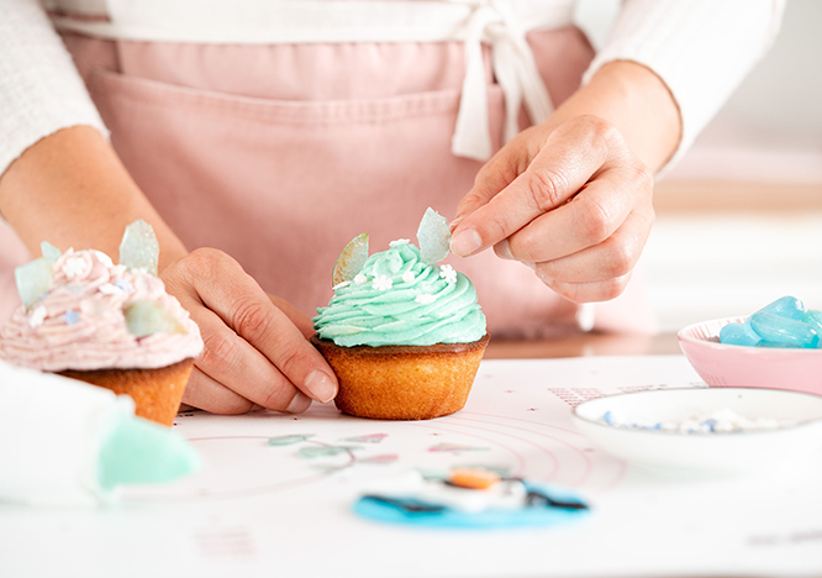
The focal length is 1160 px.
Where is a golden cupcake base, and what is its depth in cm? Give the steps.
Position in the image: (402, 378)
Edge pixels: (337, 378), (475, 376)
Size in pixels = √((475 - 337)² + (378 - 376)²) = 138 px
Physical size ≈ 5.5 cm
Distance = focal length · physical size / size in pixels = 1160 · 5.5 / 138 = 46.2 cm
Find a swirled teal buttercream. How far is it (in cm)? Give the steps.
Position in the image: (402, 304)
Edge pixels: (317, 309), (475, 300)
Size in pixels = √((475 - 317)² + (309 - 300)²) = 158 px
Physical size ≈ 6.3 cm
Distance = focal length · physical size / size in pixels = 1160 · 6.3 / 158 = 46.3 cm
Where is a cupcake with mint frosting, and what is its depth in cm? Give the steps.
Position in the image: (401, 327)
Edge pixels: (399, 419), (428, 209)
Size in pixels = √((428 - 399)² + (419 - 209)²) = 212 px
Physical size ≈ 8.5 cm
Distance = focal length · physical size / size in pixels = 1160 · 8.5 / 212 = 46.5 cm
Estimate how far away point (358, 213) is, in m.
0.62
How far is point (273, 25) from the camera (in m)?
0.60
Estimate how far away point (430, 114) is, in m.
0.61
